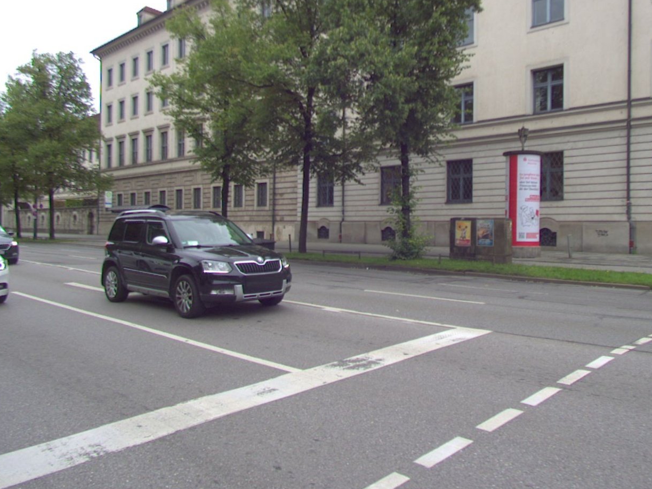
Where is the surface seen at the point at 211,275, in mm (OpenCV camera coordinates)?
(-1763, 471, 8447)

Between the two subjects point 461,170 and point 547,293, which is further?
point 461,170

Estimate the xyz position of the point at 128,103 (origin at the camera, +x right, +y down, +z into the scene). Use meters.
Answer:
(-20.31, -14.22, 55.81)

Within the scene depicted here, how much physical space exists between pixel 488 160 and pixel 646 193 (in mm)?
7600

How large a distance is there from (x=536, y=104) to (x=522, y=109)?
0.93 m

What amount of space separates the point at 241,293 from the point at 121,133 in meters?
53.7

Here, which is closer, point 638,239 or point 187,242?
point 187,242

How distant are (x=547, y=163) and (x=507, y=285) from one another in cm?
1248

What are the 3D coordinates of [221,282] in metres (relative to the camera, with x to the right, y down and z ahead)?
(-1.62, 0.56, 8.46)

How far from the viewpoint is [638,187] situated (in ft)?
71.1

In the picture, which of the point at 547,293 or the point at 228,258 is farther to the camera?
the point at 547,293

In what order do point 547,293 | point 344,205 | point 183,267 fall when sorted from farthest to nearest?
point 344,205 > point 547,293 > point 183,267

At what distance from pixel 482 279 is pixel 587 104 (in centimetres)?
1222

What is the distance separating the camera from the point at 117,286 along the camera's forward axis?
9.92 m

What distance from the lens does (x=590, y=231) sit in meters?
22.9

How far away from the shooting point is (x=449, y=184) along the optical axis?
94.0 feet

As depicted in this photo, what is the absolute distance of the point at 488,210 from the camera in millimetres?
26775

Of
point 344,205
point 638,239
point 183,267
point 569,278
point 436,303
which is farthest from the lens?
point 344,205

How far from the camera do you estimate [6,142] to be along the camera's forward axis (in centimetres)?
4249

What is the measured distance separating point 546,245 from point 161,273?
20.4m

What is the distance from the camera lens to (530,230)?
67.3ft

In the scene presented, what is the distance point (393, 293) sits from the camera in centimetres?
1210

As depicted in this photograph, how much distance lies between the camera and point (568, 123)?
934 inches
